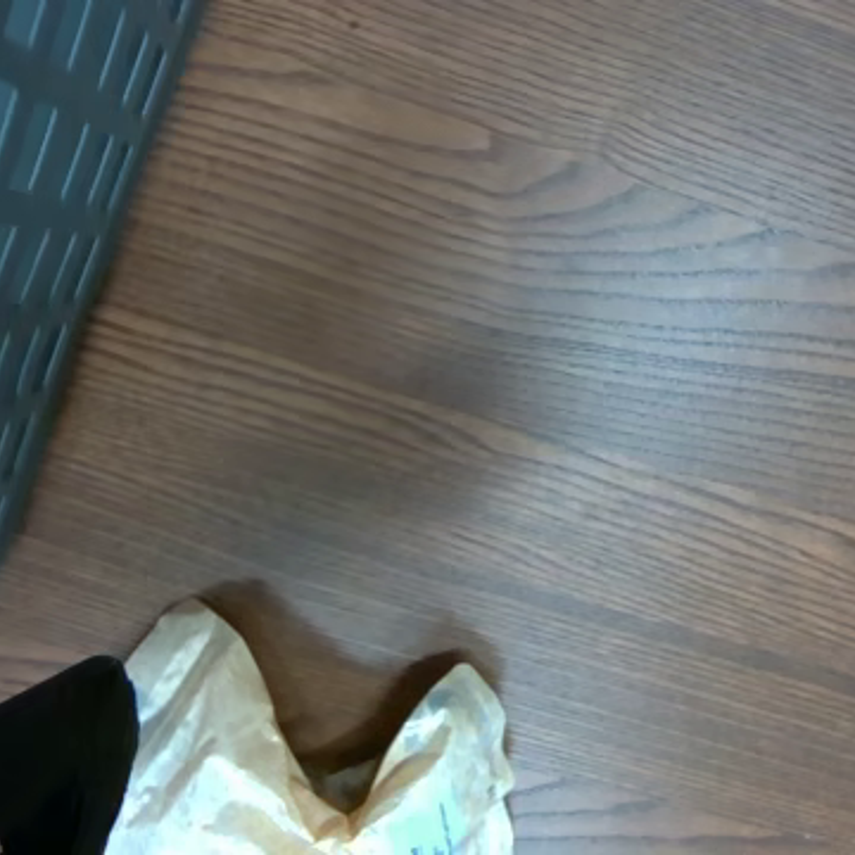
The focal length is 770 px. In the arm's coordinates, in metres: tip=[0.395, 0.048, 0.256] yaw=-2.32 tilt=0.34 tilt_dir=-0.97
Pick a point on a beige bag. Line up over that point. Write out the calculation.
Beige bag: at (219, 794)
Spot straight below the gripper: (484, 430)
Offset right in the image ≈ -0.108 m
Offset up in the image ≈ -0.144 m
Image right, in the arm's axes = (cos(yaw), sin(yaw)) = (cos(-2.32), sin(-2.32)) = (-0.681, -0.732)
Image up, in the arm's axes = (-sin(yaw), cos(yaw)) = (0.732, -0.681)
Move = offset right × image right + offset up × image up = -0.108 × (-0.681, -0.732) + (-0.144) × (0.732, -0.681) = (-0.032, 0.177) m
Goal = tip + move = (0.395, 0.048) + (-0.032, 0.177) = (0.363, 0.225) m
Length of the move = √((-0.032)² + 0.177²) = 0.180 m
Lined up before moving (within 0.02 m)? 0.180 ≥ 0.02, so no
